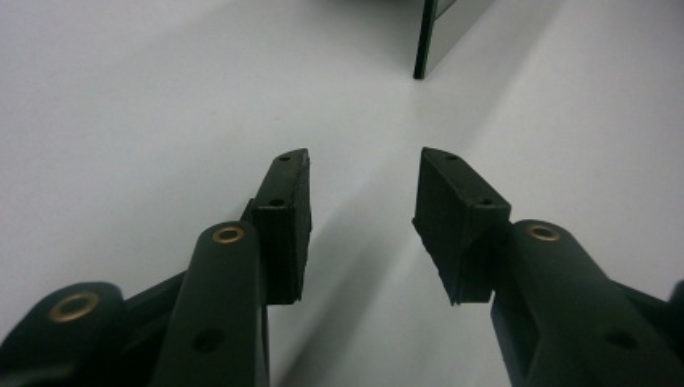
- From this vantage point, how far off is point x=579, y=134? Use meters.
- 0.176 meters.
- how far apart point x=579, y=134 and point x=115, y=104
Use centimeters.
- 21.3 centimeters.
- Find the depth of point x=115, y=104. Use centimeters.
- 13.6 centimeters.
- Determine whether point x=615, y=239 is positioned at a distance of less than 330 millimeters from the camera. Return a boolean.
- True
